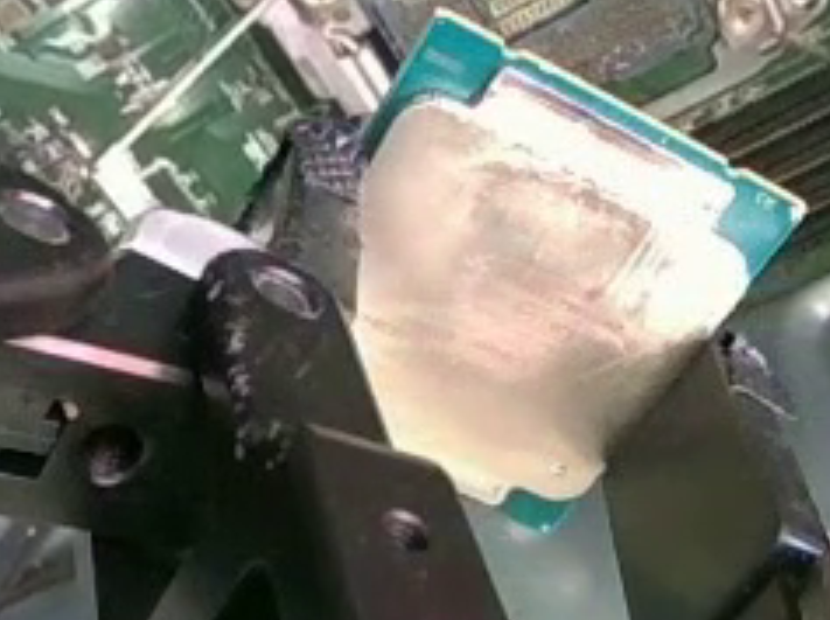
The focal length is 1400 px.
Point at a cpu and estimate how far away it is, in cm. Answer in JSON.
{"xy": [541, 292], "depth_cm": 14.5}
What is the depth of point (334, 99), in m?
0.28
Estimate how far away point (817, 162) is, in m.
0.29
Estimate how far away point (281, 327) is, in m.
0.11
